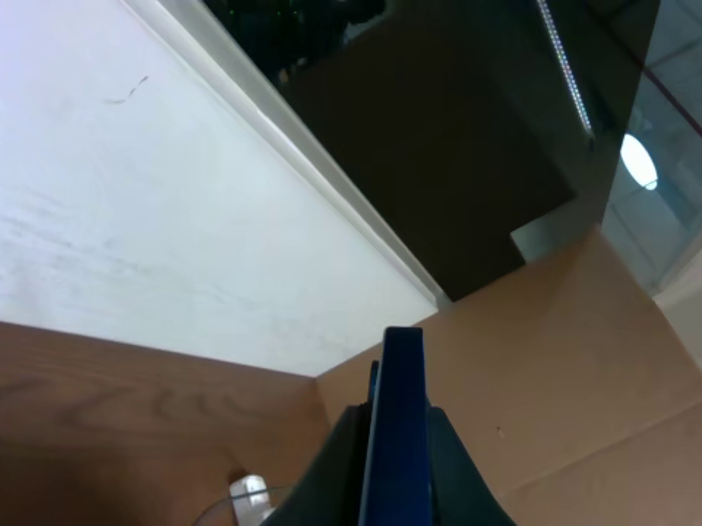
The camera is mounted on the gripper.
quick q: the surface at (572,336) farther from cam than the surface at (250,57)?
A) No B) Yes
B) Yes
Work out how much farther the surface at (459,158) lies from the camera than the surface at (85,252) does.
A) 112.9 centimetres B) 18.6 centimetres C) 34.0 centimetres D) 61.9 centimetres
B) 18.6 centimetres
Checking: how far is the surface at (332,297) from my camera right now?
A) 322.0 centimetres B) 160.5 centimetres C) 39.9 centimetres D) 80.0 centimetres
D) 80.0 centimetres
